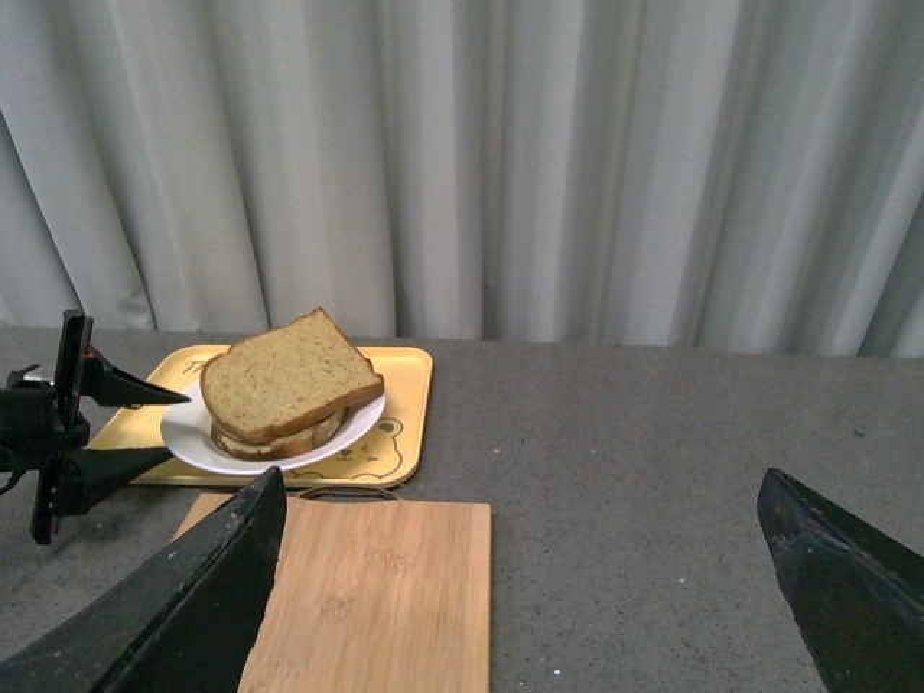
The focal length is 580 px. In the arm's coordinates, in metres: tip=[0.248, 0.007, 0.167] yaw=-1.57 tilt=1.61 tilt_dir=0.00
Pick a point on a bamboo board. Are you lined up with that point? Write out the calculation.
Bamboo board: at (380, 602)
Spot straight below the gripper: below the picture
Gap right in the picture ≈ -0.070 m
Gap up in the picture ≈ 0.177 m
Picture right, in the arm's axes = (cos(yaw), sin(yaw)) = (cos(-1.57), sin(-1.57)) = (0.001, -1.000)
Picture up, in the arm's axes = (-sin(yaw), cos(yaw)) = (1.000, 0.001)
Move = gap right × picture right + gap up × picture up = -0.070 × (0.001, -1.000) + 0.177 × (1.000, 0.001) = (0.177, 0.070) m
New position = tip + move = (0.248, 0.007) + (0.177, 0.070) = (0.425, 0.077) m
Distance to move = √(0.177² + 0.070²) = 0.190 m
Lined up (within 0.02 m)? 0.190 ≥ 0.02, so no
